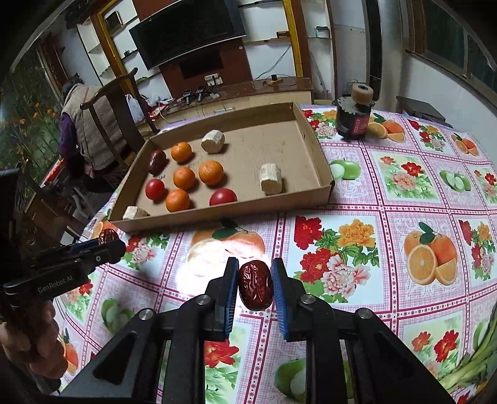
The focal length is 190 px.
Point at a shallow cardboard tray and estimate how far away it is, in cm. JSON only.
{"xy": [275, 134], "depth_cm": 29.9}
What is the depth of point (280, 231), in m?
0.204
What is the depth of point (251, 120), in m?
0.319
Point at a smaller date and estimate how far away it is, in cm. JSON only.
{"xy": [254, 274], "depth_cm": 10.7}
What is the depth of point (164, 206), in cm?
25.8
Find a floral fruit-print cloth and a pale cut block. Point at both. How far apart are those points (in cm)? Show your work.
Floral fruit-print cloth: at (401, 243), depth ≈ 16.0 cm
Pale cut block: at (270, 176), depth ≈ 21.1 cm
Offset across the image ≈ 16.0 cm
Depth offset = 21.1 - 16.0 = 5.1 cm
Distance = sqrt(offset across the image^2 + depth offset^2) = sqrt(16.0^2 + 5.1^2) = 16.8 cm
